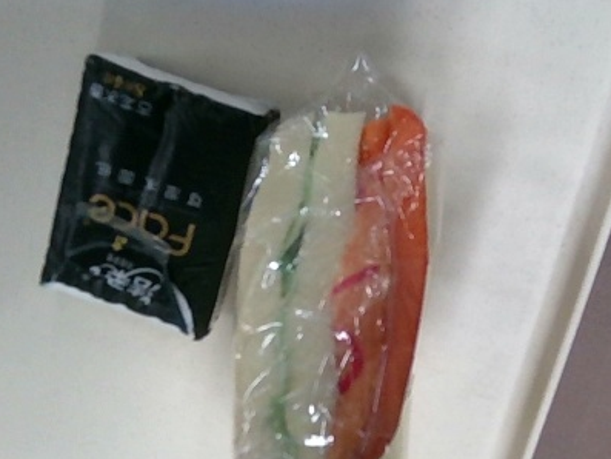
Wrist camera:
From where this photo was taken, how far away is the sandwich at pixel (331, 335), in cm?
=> About 13.2 cm.
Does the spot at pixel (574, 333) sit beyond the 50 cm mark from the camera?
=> No.
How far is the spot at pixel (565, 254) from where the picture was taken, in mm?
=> About 195 mm.
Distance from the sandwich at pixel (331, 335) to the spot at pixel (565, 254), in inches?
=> About 4.1 in.
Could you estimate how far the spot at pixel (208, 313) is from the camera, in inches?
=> About 7.2 in.
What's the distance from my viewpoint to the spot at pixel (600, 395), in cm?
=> About 20.7 cm.
